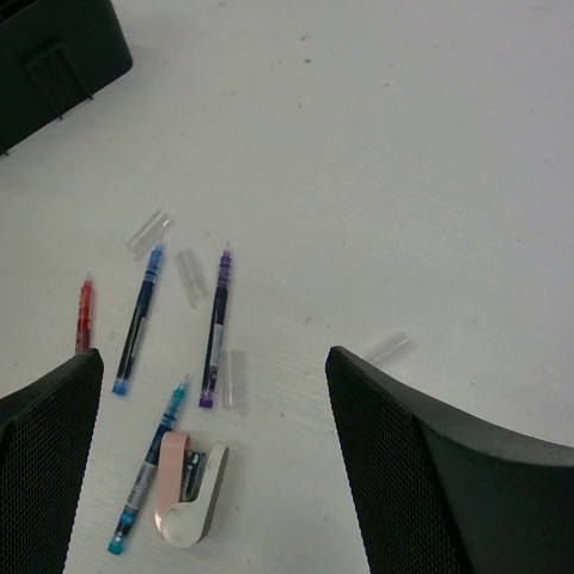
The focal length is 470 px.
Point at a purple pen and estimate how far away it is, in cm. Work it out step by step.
Location: (214, 325)
Endpoints: (206, 408), (228, 250)
Apparent span = √((228 − 206)² + (408 − 250)²) = 160 px
Real span ≈ 11.7 cm
Depth = focal length × real span ÷ apparent span = 470 × 11.7 ÷ 160 = 34.4 cm
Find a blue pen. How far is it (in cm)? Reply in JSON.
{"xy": [138, 317], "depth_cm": 34.6}
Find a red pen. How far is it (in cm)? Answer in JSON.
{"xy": [83, 316], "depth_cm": 35.4}
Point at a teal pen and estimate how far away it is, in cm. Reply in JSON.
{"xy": [150, 466], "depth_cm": 31.0}
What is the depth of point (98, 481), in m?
0.319
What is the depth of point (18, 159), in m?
0.418
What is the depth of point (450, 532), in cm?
7.3
